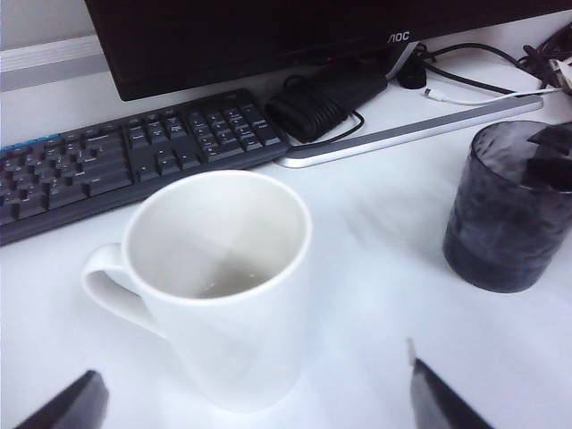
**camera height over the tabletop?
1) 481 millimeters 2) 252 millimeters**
2

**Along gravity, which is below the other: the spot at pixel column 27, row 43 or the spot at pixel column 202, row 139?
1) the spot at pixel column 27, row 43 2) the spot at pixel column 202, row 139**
2

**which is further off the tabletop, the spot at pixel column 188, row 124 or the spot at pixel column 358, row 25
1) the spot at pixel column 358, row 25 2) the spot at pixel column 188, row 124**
1

